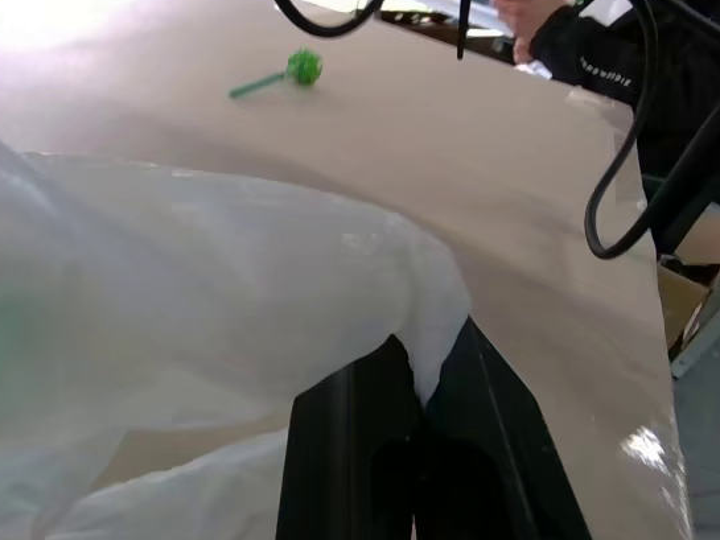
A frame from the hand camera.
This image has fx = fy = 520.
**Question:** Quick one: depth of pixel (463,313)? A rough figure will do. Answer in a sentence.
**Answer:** Relative to the camera, pixel (463,313) sits at a depth of 7 cm.

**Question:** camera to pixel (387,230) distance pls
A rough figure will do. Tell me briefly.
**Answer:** By my estimate, pixel (387,230) is 9 cm from the camera.

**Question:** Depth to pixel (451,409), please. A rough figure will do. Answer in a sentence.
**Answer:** From where the picture was taken, pixel (451,409) is about 6 cm away.

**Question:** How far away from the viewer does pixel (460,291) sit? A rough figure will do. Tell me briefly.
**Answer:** Along the camera's viewing axis, pixel (460,291) is 7 cm out.

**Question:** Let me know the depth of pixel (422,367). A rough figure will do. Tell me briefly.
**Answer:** Pixel (422,367) is at a depth of 7 cm.

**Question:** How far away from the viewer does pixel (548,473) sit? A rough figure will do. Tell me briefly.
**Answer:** Pixel (548,473) sits 6 cm from the camera.

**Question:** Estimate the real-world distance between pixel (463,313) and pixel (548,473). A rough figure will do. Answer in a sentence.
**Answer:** The direct distance between pixel (463,313) and pixel (548,473) works out to 2 cm.

